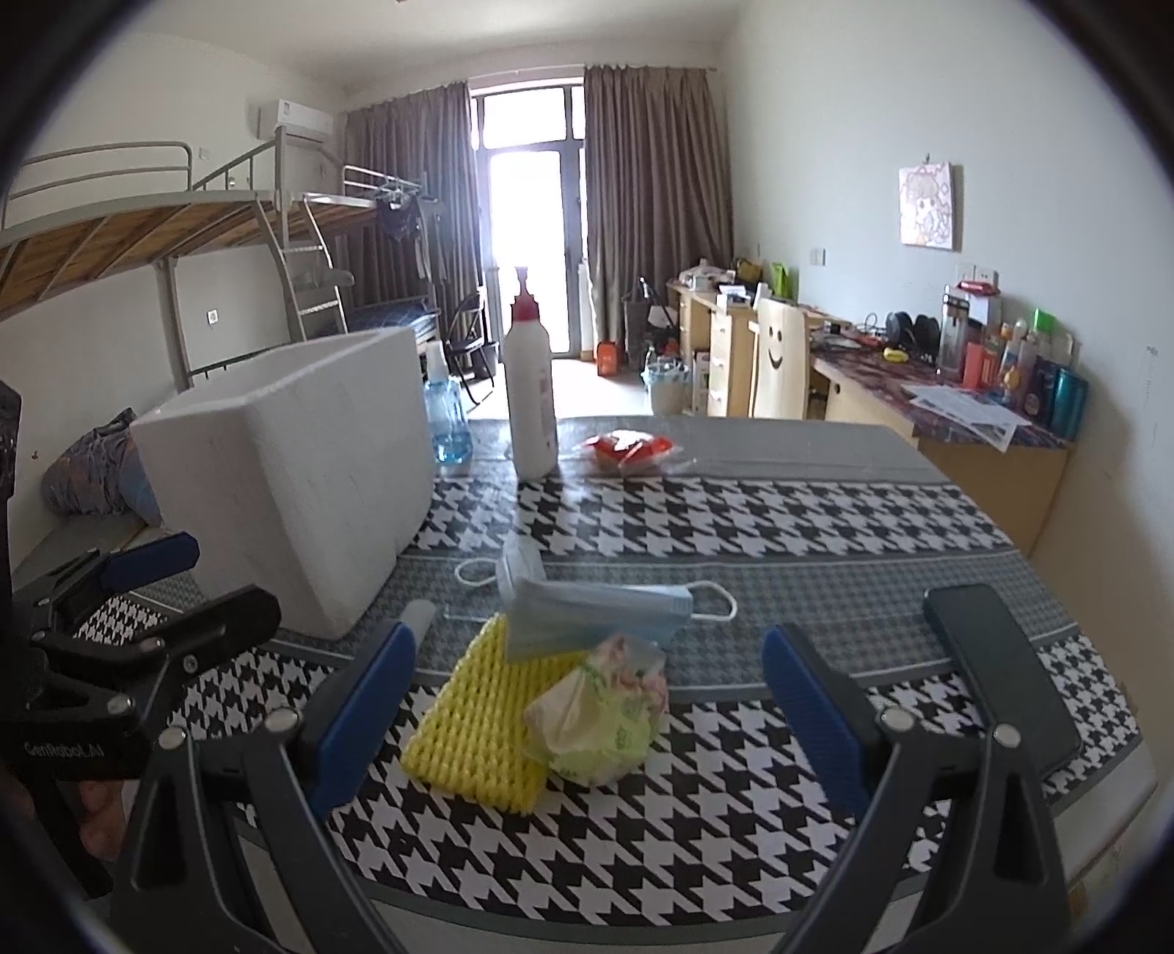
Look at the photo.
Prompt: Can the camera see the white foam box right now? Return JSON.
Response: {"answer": true}

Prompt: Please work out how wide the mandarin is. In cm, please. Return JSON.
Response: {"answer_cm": null}

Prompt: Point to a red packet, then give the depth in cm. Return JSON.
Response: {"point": [631, 448], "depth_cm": 41.4}

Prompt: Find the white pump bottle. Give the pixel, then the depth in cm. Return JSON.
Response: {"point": [530, 389], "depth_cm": 37.3}

